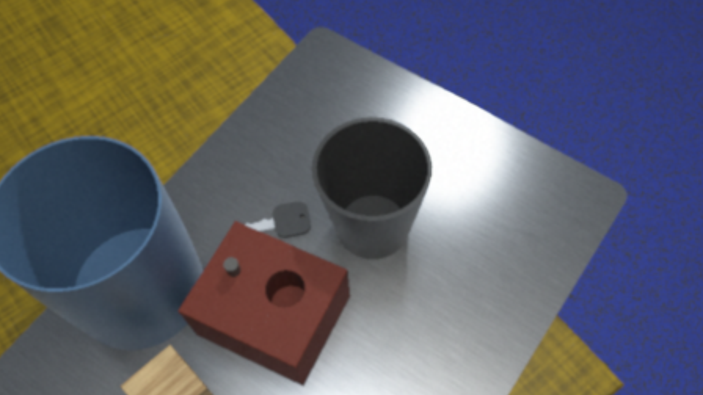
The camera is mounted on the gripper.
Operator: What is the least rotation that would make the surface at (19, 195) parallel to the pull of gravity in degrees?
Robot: About 0°.
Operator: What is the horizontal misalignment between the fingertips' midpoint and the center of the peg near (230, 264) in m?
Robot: About 0.164 meters.
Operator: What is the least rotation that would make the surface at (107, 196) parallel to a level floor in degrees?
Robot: About 88°.
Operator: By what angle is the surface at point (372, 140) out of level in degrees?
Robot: About 82°.
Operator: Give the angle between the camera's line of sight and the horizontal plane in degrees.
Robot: About 61°.
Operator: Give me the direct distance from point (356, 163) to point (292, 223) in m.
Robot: About 0.066 meters.
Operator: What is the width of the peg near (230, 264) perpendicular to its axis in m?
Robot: About 0.009 meters.
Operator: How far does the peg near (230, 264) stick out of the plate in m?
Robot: About 0.010 meters.
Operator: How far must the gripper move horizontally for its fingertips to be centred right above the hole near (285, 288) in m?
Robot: About 0.139 meters.
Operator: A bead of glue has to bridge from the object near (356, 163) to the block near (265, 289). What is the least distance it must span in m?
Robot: About 0.023 meters.
